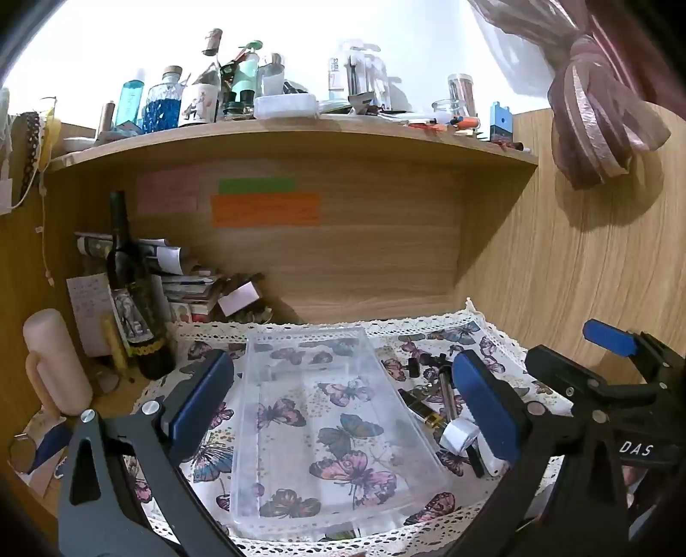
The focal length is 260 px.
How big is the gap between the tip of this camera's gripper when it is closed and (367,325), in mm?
366

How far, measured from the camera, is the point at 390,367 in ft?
1.302

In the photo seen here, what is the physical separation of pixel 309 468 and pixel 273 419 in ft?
0.277

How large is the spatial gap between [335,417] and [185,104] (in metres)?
0.434

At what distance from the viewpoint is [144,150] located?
22.7 cm

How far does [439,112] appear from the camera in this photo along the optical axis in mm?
367

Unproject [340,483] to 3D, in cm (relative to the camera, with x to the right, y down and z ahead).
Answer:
(-0.2, 20.6, 20.4)

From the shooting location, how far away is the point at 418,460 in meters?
0.228

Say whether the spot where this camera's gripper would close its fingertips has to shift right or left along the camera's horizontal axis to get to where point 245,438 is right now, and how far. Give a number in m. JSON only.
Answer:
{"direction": "left", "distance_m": 0.112}

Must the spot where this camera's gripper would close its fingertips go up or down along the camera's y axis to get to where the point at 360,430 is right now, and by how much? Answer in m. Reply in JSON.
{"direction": "down", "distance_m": 0.149}

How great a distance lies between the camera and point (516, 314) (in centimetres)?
38.5

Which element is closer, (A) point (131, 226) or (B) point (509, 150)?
(B) point (509, 150)

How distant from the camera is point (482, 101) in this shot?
39.6 centimetres

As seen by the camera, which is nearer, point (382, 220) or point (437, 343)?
point (437, 343)

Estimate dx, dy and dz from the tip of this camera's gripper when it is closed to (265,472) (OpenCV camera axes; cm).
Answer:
(-8.0, 16.8, 7.8)

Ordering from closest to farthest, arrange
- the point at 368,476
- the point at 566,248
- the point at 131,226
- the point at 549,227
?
the point at 368,476 → the point at 566,248 → the point at 549,227 → the point at 131,226

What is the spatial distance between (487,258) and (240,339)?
480mm

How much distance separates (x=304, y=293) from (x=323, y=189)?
0.210 meters

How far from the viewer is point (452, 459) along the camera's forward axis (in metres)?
0.223

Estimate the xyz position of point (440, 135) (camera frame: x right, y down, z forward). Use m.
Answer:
(0.117, -0.170, 0.269)

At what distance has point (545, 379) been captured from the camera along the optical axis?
3.94 inches

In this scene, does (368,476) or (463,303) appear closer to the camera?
(368,476)

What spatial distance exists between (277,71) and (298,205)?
249 millimetres

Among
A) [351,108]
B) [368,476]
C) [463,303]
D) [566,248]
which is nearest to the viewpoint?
[368,476]

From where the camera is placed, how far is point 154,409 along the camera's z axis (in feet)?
0.190

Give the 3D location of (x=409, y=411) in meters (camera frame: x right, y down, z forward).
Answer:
(0.086, 0.175, 0.304)

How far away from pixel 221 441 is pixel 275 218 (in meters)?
0.383
